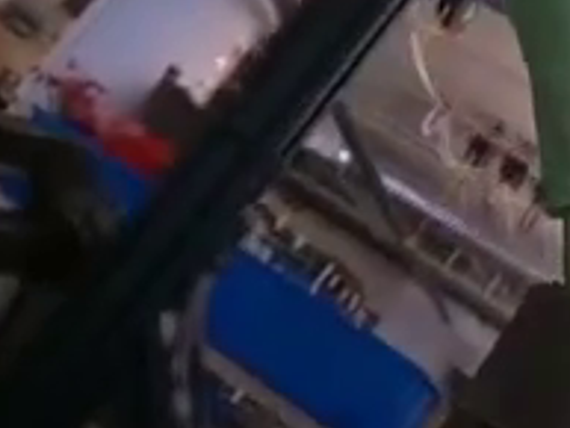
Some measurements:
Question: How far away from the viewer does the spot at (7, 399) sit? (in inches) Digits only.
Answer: 18.0

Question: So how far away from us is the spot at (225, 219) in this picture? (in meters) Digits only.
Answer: 0.465

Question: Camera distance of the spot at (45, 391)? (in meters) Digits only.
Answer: 0.454

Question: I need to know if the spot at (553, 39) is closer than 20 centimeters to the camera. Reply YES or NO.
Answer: YES.

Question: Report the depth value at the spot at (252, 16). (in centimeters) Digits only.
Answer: 476.6

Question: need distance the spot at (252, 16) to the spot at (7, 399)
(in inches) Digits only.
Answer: 174.6

